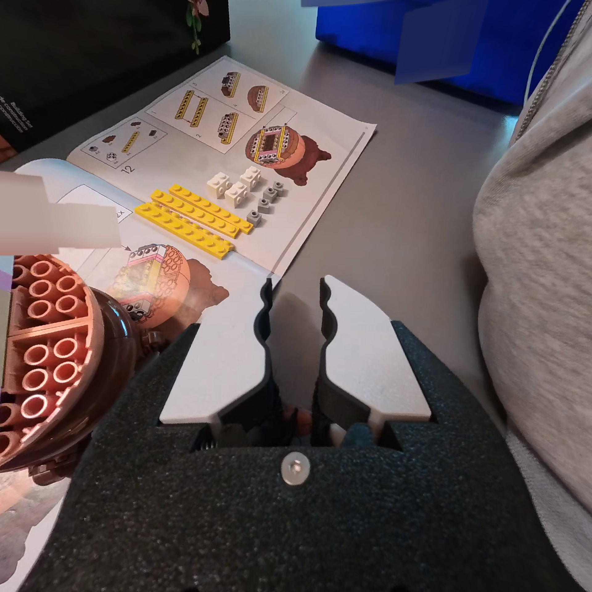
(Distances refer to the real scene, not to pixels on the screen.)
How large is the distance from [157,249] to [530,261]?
19.8 centimetres

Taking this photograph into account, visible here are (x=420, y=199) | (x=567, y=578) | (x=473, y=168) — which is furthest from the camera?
(x=473, y=168)

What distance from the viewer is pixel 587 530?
0.392ft

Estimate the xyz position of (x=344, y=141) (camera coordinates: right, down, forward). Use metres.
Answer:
(0.046, -0.147, 0.235)

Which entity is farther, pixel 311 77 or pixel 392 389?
pixel 311 77

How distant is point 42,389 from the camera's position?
0.079 m

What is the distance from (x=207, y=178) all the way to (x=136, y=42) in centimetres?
12.4

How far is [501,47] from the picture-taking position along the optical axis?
0.250 m

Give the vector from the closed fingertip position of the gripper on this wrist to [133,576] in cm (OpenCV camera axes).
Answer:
(-2.5, 5.2, -10.6)

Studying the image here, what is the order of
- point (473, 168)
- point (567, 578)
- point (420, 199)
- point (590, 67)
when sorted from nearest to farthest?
point (567, 578), point (590, 67), point (420, 199), point (473, 168)

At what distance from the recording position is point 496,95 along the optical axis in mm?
286

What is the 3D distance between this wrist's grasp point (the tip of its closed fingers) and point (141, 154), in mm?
161

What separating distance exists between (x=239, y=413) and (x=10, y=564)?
0.416 feet

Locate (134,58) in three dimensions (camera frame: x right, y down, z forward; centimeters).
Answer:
(-13.0, -19.2, 20.1)

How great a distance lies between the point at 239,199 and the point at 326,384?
15.2cm

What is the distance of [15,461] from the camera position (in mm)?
94

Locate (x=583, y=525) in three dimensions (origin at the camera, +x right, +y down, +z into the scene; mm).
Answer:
(140, 112, 121)

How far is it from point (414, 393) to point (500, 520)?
0.089 feet

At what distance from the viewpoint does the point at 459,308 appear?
0.597 feet

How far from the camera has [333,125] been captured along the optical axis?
24.2cm

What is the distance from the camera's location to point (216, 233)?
0.560 ft

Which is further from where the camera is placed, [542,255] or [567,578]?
[542,255]

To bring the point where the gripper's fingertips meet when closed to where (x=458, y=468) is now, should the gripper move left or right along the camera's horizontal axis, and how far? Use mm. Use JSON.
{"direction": "right", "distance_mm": 34}

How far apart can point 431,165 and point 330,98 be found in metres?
0.125

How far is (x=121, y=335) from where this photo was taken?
0.382ft

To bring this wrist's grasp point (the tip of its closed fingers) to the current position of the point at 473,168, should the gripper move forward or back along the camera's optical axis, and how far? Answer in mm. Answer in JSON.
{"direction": "forward", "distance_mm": 107}

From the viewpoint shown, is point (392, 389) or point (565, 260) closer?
point (392, 389)
